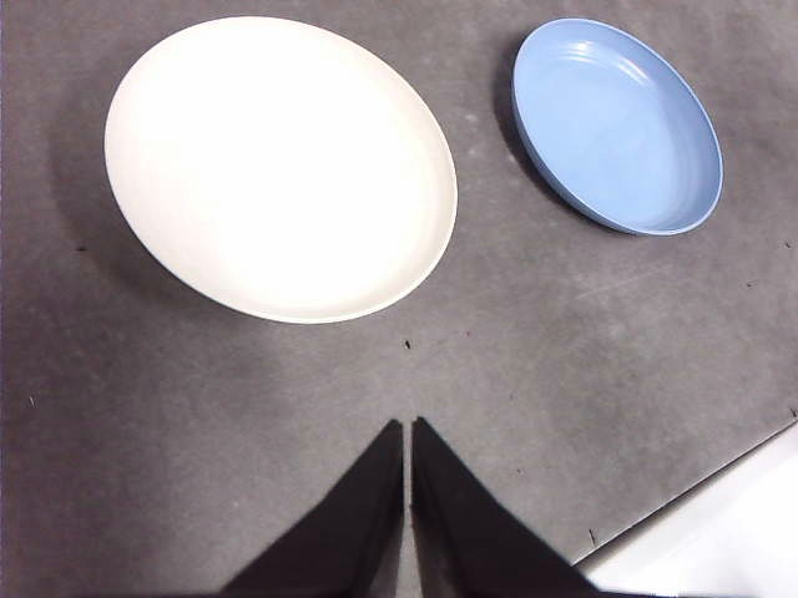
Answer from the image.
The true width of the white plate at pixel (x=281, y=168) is 19.8 centimetres.
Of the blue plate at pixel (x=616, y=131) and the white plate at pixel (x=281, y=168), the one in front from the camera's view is the white plate.
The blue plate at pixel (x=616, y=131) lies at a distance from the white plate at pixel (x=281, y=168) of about 29.3 centimetres.
